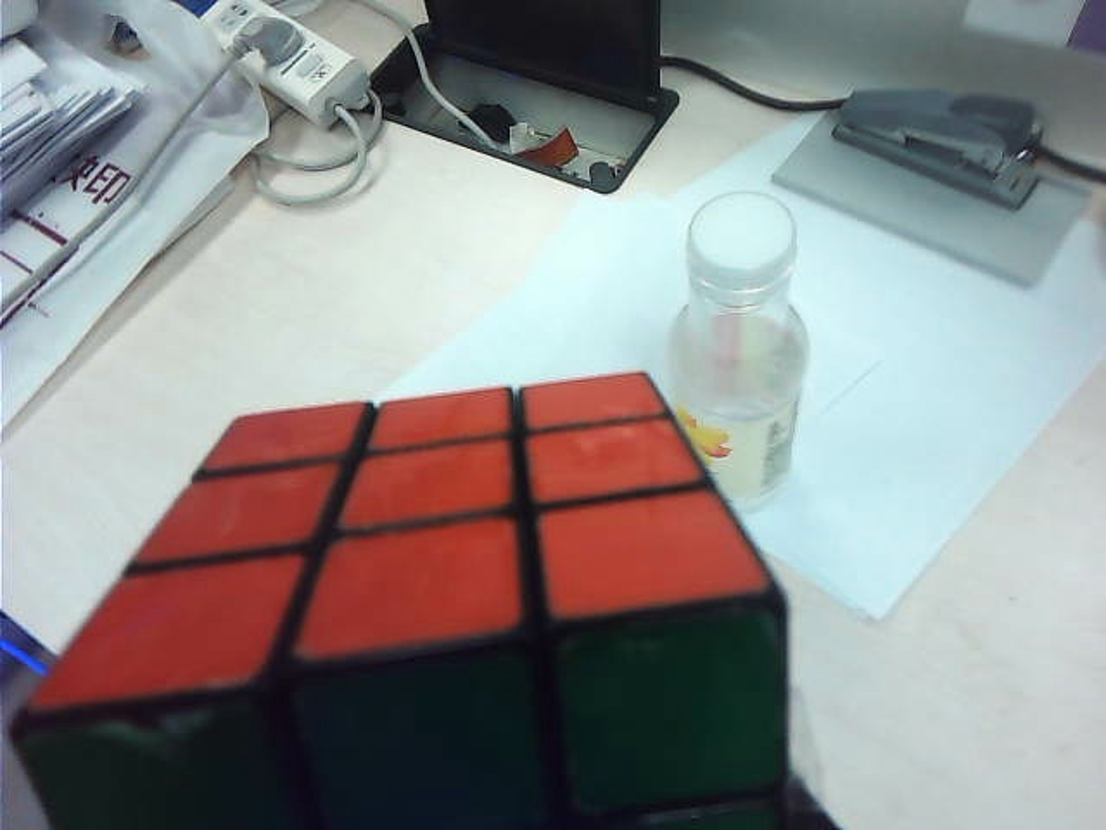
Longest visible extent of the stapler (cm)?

12.5 centimeters

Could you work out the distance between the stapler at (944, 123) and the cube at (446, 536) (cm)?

53.7 centimeters

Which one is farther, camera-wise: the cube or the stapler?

the stapler

